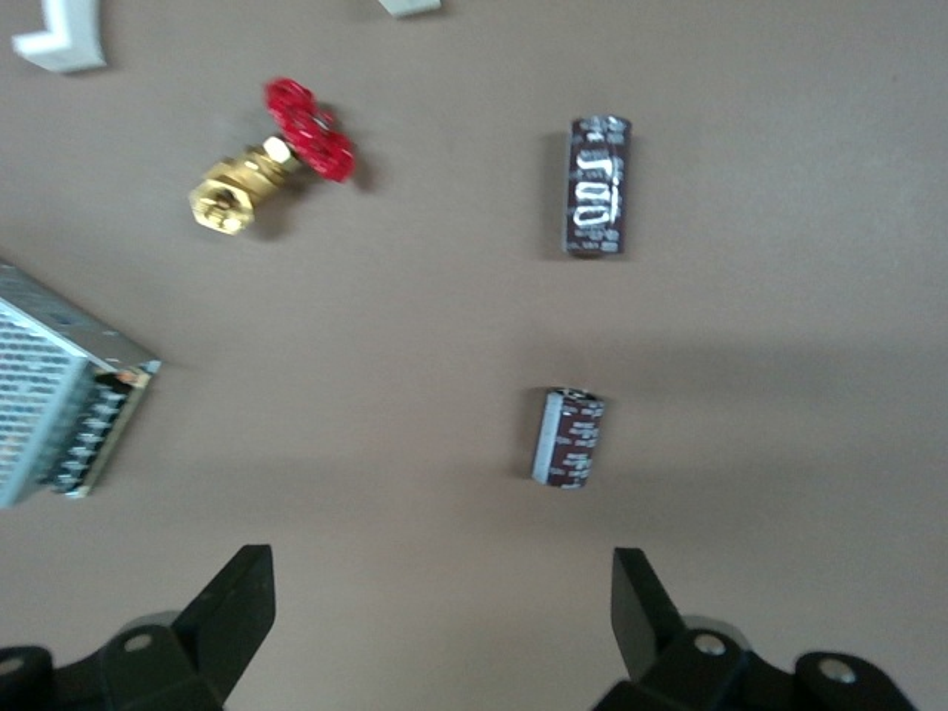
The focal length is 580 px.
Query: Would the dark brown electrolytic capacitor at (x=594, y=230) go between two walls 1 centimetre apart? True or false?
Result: False
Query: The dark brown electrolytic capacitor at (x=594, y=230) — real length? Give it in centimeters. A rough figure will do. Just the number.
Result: 6
